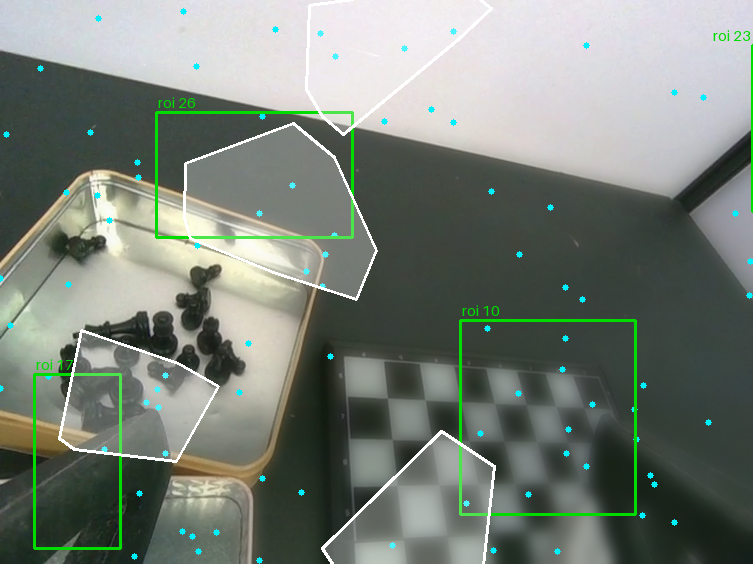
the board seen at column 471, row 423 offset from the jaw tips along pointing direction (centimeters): 20.6
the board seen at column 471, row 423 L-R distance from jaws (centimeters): right: 6.9
